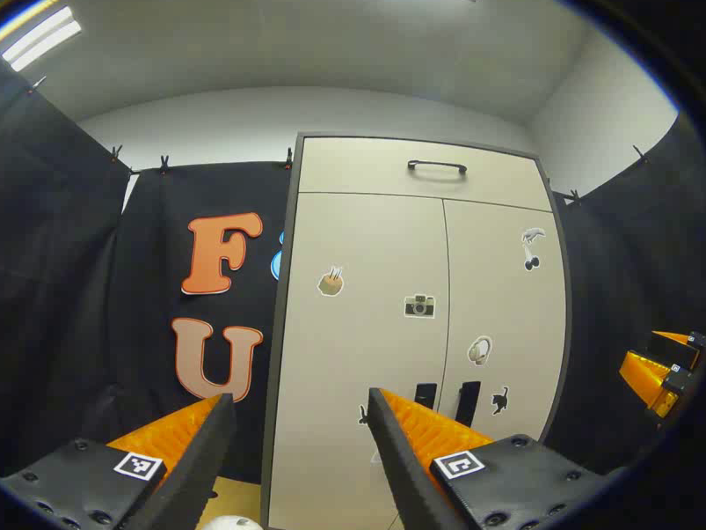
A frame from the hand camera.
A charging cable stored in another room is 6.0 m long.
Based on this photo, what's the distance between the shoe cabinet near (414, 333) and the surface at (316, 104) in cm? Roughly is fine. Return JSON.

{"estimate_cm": 255}

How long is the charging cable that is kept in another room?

6.0 m

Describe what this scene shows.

A tall cream cabinet with a dark frame stands in front of black cloth, with a drawer at the top, two doors below and several small stickers on the doors. Large letters F and U hang on the cloth to the left. Black and orange gripper fingers reach in from the bottom of the view.

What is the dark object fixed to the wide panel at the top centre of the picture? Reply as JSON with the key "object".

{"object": "drawer handle"}

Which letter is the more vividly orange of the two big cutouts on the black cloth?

It is the letter F.

